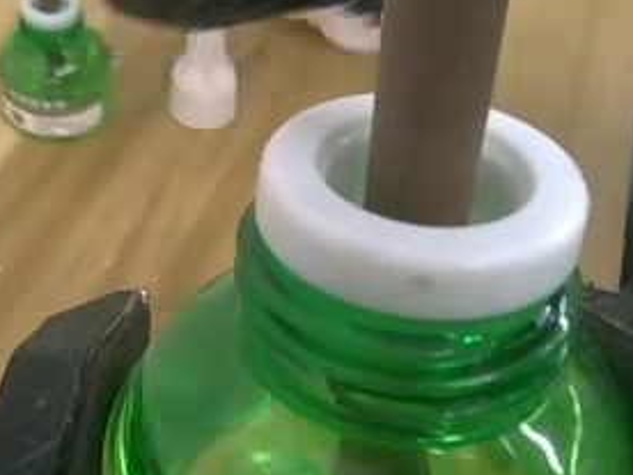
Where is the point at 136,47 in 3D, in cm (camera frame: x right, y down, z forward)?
(-8.1, -8.4, 39.7)

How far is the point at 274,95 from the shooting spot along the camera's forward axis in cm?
39.0

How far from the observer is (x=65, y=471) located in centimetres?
6.5

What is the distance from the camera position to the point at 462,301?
60 millimetres

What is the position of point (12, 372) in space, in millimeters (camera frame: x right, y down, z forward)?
(-26, 11, 75)

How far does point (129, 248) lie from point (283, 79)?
0.113m

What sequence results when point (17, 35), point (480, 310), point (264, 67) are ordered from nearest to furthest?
point (480, 310) < point (17, 35) < point (264, 67)

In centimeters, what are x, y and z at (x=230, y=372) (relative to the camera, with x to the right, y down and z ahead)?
(-0.7, 1.0, 6.9)

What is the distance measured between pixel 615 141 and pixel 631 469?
0.348m

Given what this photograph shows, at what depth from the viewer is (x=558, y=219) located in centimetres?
6.3

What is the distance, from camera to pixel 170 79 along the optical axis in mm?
379

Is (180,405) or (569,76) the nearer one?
(180,405)

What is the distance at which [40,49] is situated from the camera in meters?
0.335

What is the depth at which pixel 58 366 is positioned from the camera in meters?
0.075

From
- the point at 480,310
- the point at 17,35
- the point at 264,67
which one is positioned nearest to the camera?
the point at 480,310

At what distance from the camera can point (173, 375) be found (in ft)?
0.237

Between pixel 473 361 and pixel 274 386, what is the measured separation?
1.5 cm

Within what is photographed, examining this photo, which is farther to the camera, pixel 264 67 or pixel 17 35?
pixel 264 67

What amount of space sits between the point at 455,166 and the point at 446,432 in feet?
0.060

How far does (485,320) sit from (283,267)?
0.55 inches

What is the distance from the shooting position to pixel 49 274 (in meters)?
0.319

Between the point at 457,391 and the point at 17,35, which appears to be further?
the point at 17,35
